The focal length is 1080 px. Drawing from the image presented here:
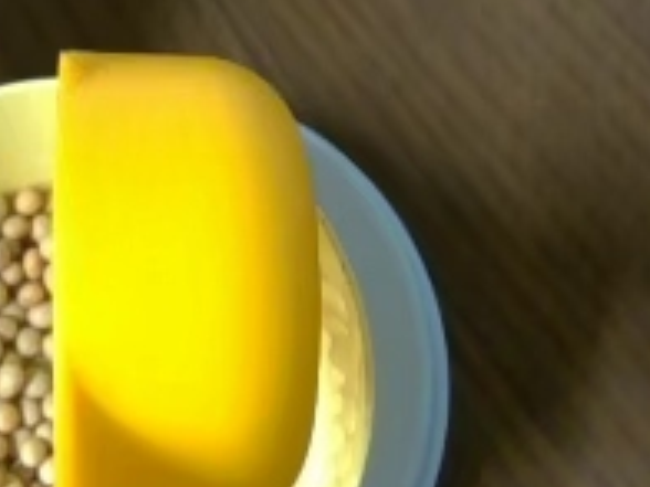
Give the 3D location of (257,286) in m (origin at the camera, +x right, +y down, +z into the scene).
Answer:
(-0.008, 0.005, 0.124)

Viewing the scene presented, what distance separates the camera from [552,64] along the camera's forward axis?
0.299 metres

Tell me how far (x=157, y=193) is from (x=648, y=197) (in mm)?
191

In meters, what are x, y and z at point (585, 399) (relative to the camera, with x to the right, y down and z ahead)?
(0.059, 0.037, 0.277)

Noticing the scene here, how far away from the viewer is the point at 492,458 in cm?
27.3

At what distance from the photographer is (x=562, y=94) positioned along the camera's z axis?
0.297 metres

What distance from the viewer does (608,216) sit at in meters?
0.289

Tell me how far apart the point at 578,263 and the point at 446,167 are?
3.9 cm

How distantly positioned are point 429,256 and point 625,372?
0.170ft

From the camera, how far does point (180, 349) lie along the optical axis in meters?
0.119

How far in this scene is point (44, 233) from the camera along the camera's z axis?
0.226 m

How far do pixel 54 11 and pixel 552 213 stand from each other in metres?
0.145

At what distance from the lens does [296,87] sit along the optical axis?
0.977 feet

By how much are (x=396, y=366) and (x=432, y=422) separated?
0.059 ft

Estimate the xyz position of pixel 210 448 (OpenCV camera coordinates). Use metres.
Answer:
(-0.013, 0.023, 0.119)

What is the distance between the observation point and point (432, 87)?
0.298 metres

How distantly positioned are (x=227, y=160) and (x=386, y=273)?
12.0cm

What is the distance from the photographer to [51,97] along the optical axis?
0.207 metres
